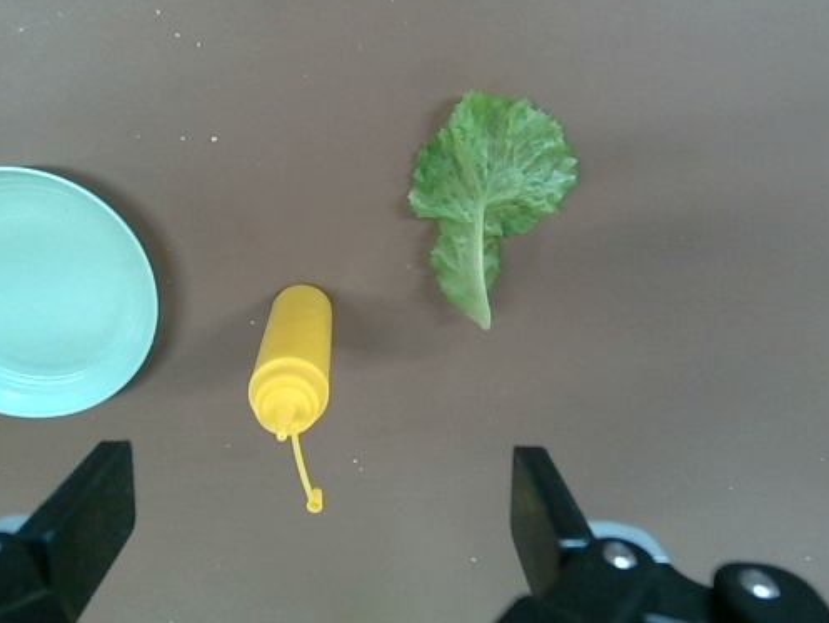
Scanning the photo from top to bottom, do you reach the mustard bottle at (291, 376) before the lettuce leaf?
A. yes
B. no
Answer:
B.
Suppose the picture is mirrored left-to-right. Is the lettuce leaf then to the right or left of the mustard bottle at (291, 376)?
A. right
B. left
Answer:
B.
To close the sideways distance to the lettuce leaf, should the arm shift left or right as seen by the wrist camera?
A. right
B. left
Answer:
A.
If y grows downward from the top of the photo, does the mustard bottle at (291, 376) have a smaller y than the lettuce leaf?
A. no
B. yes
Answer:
A.
